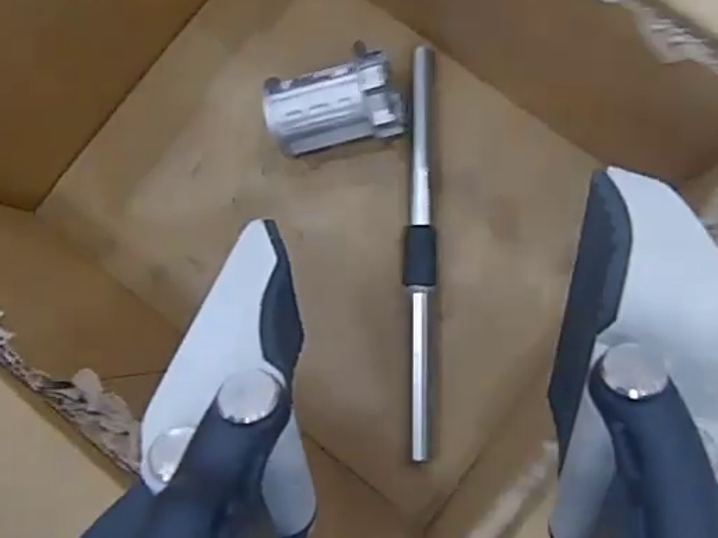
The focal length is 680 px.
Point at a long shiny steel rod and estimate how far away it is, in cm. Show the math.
Pixel: (421, 248)
Edge pixels: (420, 46), (420, 463)
Size in the image = 463 - 46 = 417 px
Physical size: about 22.5 cm
Distance from the camera = focal length * physical size / size in the image = 680 * 22.5 / 417 = 36.7 cm
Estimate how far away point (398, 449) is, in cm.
36.2
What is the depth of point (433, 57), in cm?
39.3
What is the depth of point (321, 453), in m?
0.36
